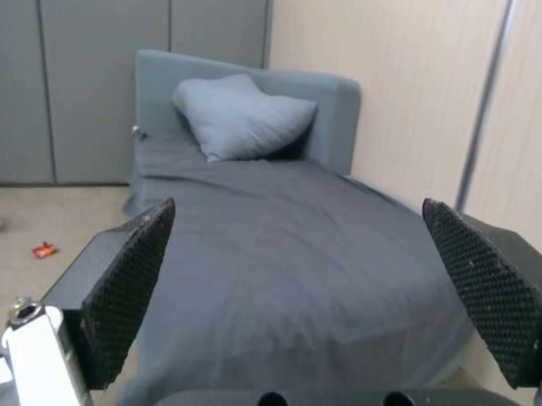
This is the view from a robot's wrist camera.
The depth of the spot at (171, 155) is 37.3 in.
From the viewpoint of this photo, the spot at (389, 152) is 39.1 in away.
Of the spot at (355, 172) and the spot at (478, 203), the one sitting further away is the spot at (355, 172).
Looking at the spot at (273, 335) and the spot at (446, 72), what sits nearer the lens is the spot at (273, 335).
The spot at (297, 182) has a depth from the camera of 35.3 in.
